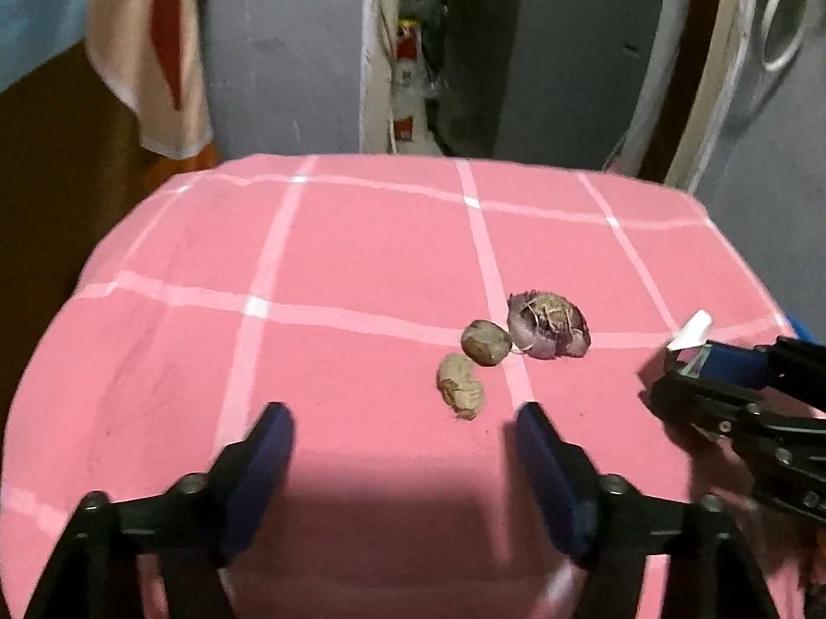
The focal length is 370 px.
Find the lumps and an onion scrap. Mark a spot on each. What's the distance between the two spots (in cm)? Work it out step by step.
Lumps: at (461, 382), depth: about 13.1 cm
Onion scrap: at (549, 322), depth: about 14.7 cm
Difference in the image plane: about 4.5 cm
Depth difference = 14.7 - 13.1 = 1.6 cm
Straight-line distance = sqrt(difference in the image plane^2 + depth difference^2) = sqrt(4.5^2 + 1.6^2) = 4.8 cm
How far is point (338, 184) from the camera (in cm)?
21.1
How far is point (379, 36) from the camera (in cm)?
42.4
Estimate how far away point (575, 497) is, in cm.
6.9
